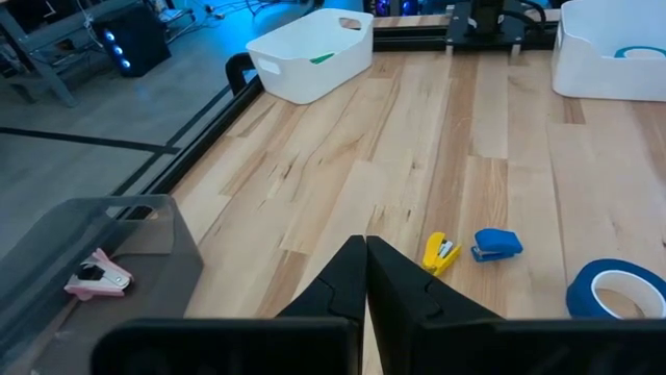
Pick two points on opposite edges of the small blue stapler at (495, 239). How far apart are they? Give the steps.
Physical span ≈ 2.7 cm
Opposite edges: (494, 228), (498, 259)
Span in the image = √((498 - 494)² + (259 - 228)²) = 31 px
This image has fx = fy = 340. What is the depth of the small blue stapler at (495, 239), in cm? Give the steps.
Distance from the camera = focal length × physical span / span in the image = 340 × 2.7 / 31 = 29.6 cm
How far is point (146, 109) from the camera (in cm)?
257.7
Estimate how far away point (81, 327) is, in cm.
31.0
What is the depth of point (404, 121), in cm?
47.6
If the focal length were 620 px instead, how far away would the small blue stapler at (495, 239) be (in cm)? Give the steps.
Distance from the camera = focal length × physical span / span in the image = 620 × 2.7 / 31 = 54.0 cm
